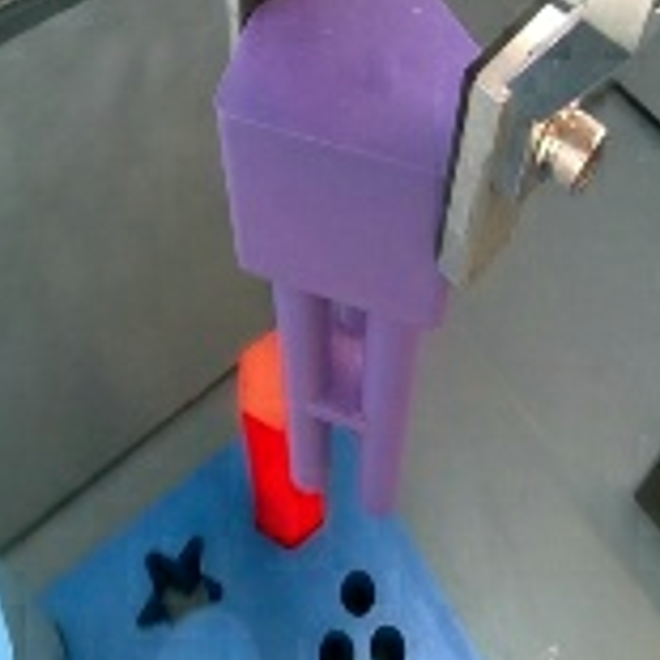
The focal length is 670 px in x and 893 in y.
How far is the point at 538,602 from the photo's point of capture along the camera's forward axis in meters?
0.412

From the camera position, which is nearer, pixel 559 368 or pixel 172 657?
pixel 172 657

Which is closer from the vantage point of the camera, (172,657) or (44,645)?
(172,657)

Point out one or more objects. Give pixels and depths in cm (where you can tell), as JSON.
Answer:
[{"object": "red peg", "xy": [283, 444]}, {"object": "board", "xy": [283, 623], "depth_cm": 35.6}]

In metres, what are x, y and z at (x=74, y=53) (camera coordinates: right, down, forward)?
(-0.157, -0.128, 0.398)

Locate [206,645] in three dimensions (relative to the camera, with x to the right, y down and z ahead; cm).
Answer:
(-4.6, 8.8, 25.3)

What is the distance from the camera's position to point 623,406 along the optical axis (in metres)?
0.468

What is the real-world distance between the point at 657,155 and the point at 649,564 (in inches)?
11.03

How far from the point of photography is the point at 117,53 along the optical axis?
40.9cm

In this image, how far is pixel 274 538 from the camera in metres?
0.373

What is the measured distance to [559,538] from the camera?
0.428 meters

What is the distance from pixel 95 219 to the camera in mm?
416

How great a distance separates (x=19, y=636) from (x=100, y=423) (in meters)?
0.173

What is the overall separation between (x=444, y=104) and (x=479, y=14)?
0.419 m

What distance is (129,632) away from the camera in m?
0.353

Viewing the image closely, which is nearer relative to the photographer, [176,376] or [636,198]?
[176,376]

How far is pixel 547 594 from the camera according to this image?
414mm

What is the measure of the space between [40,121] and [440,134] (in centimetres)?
32.5
